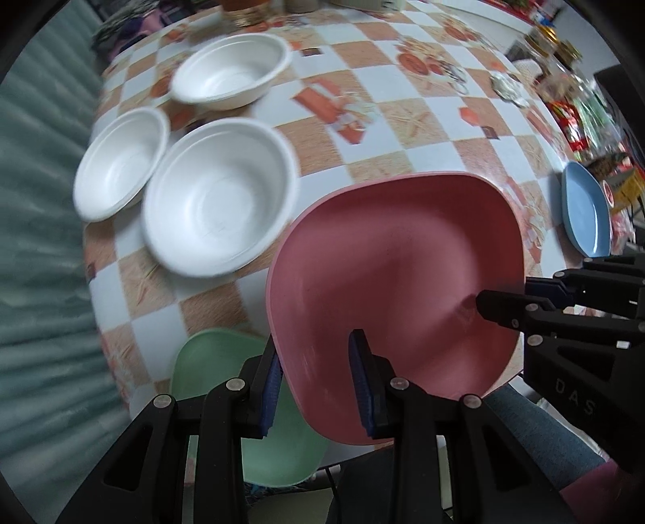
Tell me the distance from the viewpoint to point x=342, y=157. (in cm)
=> 21.5
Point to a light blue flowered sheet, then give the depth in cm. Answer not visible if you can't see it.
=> not visible
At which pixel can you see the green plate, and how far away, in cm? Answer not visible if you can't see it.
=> x=210, y=362, 19.7cm
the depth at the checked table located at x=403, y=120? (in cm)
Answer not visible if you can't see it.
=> 21.8
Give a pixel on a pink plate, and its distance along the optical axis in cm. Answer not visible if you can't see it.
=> x=403, y=262, 13.3cm
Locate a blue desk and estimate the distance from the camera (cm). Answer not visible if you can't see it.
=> not visible
